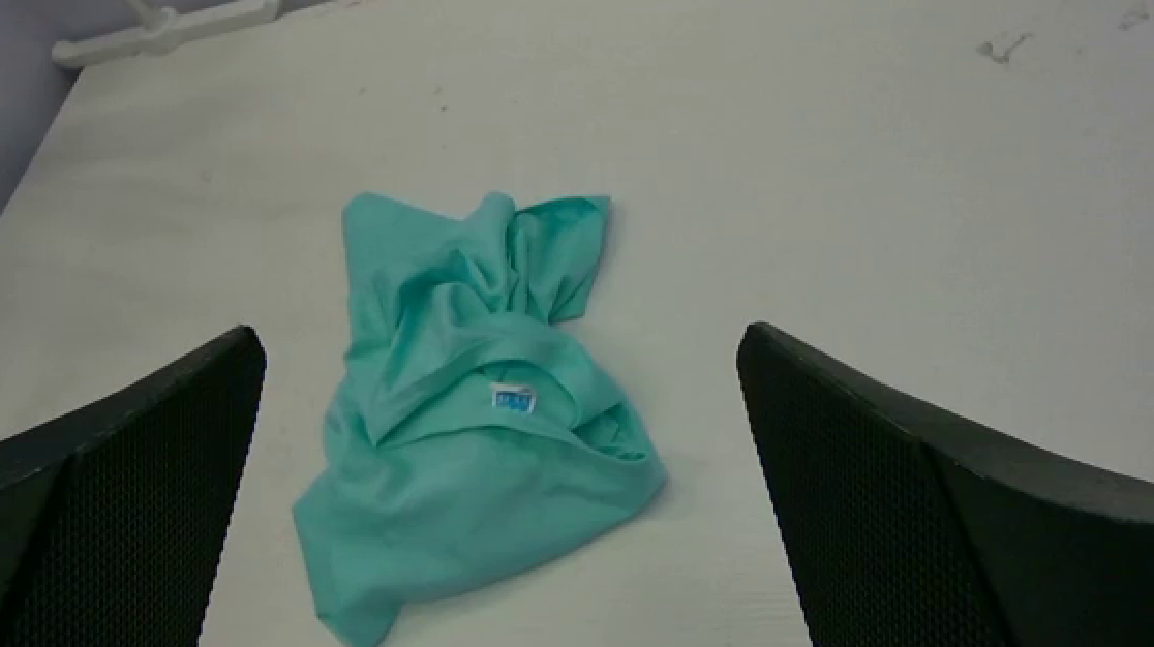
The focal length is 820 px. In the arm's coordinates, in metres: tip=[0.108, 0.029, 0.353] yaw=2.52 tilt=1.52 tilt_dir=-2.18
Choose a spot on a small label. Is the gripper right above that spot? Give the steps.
Small label: at (513, 395)
Where the gripper would land: (772, 643)
Offset right in the picture ~ -0.112 m
Offset up in the picture ~ 0.125 m
Picture right, in the arm's axes = (cos(yaw), sin(yaw)) = (cos(2.52), sin(2.52)) = (-0.813, 0.582)
Picture up, in the arm's axes = (-sin(yaw), cos(yaw)) = (-0.582, -0.813)
Move = offset right * picture right + offset up * picture up = -0.112 * (-0.813, 0.582) + 0.125 * (-0.582, -0.813) = (0.018, -0.167) m
Target = tip + move = (0.108, 0.029) + (0.018, -0.167) = (0.126, -0.138) m
Length of the move = sqrt(0.018**2 + (-0.167)**2) = 0.168 m
Lined up (within 0.02 m)? 0.168 >= 0.02, so no
